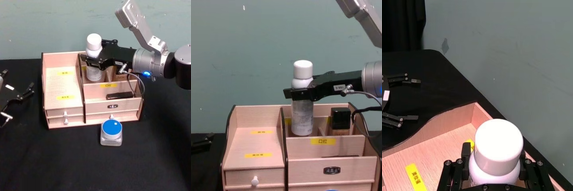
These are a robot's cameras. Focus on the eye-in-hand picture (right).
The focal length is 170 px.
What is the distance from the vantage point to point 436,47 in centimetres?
84.8

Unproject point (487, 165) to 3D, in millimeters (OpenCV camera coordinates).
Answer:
(7, 46, 114)

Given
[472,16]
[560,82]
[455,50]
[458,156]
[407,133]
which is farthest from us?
[455,50]

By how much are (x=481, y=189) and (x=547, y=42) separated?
0.342m

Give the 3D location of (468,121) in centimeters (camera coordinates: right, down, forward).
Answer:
(-1.8, 5.3, 35.1)

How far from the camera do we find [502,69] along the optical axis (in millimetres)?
498

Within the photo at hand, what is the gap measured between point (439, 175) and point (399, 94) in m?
0.341

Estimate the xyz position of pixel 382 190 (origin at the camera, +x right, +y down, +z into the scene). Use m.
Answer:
(-0.164, 0.165, 0.305)

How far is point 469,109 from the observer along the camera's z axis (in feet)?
1.083

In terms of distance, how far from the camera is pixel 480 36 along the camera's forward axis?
54.9cm

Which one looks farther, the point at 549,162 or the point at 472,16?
the point at 472,16

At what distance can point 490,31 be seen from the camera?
1.648 ft

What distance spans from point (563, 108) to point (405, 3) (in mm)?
819

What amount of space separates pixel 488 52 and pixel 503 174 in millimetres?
457

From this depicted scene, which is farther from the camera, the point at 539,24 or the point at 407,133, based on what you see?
the point at 407,133

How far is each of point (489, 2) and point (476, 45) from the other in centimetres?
14.1

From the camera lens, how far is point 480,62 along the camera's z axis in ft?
1.903

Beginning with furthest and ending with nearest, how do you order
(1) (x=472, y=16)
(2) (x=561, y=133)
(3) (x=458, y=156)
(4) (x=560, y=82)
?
(1) (x=472, y=16)
(2) (x=561, y=133)
(4) (x=560, y=82)
(3) (x=458, y=156)

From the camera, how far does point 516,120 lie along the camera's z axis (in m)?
0.497

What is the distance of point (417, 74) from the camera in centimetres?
62.8

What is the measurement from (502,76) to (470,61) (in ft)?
0.557

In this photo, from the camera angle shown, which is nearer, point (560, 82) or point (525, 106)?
point (560, 82)

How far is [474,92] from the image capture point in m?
0.603
